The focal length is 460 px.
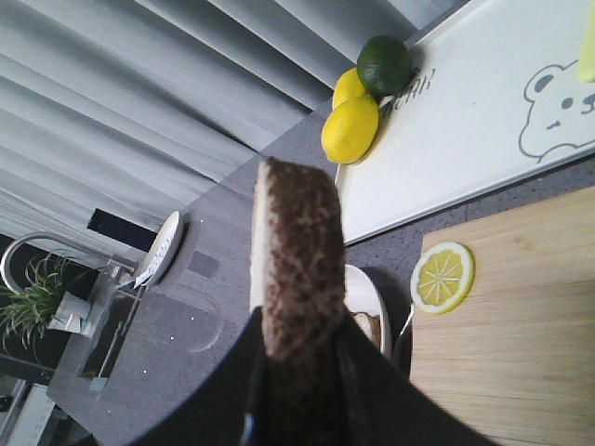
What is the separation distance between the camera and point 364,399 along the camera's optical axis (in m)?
0.071

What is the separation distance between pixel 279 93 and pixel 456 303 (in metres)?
0.580

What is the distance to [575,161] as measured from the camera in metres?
0.326

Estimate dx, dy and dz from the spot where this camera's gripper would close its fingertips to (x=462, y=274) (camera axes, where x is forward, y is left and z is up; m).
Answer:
(0.214, -0.118, -0.013)

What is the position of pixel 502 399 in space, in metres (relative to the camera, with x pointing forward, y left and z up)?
(0.269, -0.121, -0.109)

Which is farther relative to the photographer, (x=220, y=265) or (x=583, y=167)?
(x=220, y=265)

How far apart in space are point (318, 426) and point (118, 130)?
3.483ft

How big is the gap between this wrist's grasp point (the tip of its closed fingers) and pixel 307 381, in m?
0.033

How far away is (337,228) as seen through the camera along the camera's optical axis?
0.093 m

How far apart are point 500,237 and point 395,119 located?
10.22 inches

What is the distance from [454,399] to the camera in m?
0.294

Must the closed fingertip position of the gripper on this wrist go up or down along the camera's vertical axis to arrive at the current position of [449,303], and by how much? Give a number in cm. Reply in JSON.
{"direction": "down", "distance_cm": 3.3}

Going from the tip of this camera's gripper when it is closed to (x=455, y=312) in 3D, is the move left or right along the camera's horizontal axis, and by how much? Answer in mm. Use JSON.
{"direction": "right", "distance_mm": 110}

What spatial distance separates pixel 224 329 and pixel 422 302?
1.332 feet

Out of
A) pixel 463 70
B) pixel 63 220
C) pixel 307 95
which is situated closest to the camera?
pixel 463 70

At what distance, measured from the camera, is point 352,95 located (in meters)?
0.579

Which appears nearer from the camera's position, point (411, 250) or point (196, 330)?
point (411, 250)

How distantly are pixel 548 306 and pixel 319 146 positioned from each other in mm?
464

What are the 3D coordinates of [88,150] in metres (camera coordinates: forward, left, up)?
(1.195, 0.533, 0.159)

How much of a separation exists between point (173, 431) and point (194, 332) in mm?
770

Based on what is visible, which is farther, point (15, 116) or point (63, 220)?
point (63, 220)

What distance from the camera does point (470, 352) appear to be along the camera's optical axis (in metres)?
0.300

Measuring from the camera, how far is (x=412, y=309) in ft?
1.176

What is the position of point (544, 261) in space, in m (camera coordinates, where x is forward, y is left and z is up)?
(0.292, -0.158, -0.031)

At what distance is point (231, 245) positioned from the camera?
826 mm

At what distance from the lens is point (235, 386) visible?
0.251ft

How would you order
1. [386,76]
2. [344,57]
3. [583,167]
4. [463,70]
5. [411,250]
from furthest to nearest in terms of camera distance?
[344,57], [386,76], [463,70], [411,250], [583,167]
